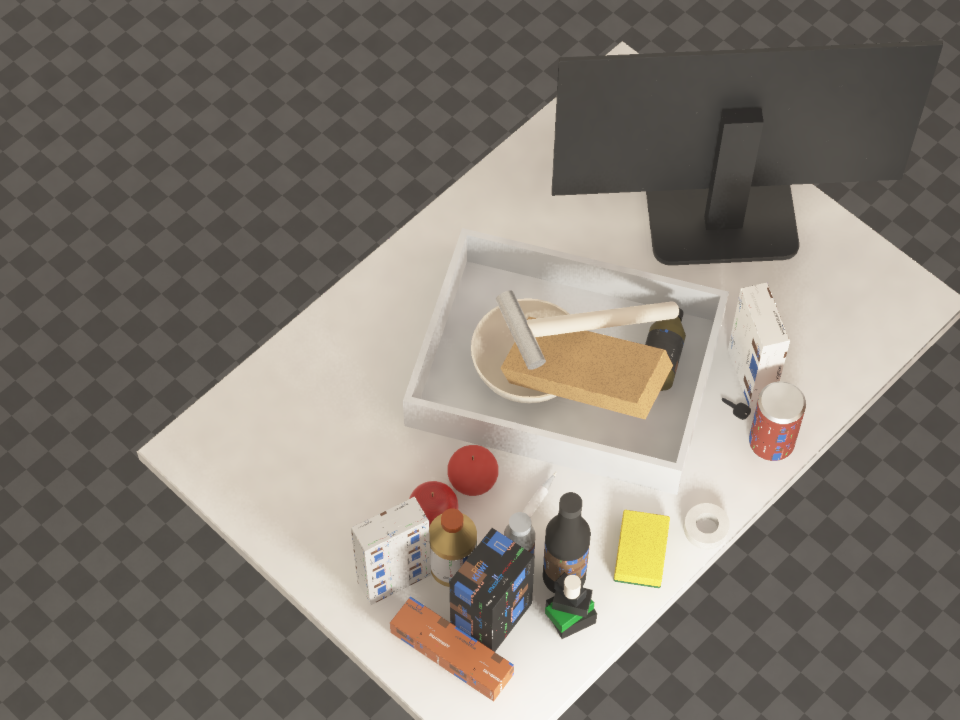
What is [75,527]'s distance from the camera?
3907 mm

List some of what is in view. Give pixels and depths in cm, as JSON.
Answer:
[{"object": "sponge", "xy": [641, 549], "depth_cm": 290.6}, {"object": "cylinder", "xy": [572, 586], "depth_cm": 275.6}]

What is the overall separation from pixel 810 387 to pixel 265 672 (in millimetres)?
1227

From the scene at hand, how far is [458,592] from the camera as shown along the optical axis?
2.744 meters

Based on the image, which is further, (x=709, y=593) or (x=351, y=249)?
(x=351, y=249)

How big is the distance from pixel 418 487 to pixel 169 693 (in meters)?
1.037

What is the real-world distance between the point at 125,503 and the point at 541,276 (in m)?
1.158

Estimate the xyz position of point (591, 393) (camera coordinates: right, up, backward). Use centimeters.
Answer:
(15.3, -4.6, -290.6)

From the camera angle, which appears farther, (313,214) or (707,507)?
(313,214)

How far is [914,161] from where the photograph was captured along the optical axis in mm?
4315

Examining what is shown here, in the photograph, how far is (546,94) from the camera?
173.11 inches

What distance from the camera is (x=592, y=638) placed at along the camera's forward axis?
9.408 feet

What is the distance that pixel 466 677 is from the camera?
2815 millimetres

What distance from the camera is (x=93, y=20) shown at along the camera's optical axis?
4491 millimetres

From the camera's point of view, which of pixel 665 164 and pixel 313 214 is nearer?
pixel 665 164

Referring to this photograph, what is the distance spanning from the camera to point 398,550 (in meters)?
2.788

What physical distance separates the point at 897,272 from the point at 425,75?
5.034ft

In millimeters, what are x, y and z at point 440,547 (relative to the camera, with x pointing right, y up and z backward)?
(-52, -249, -2811)
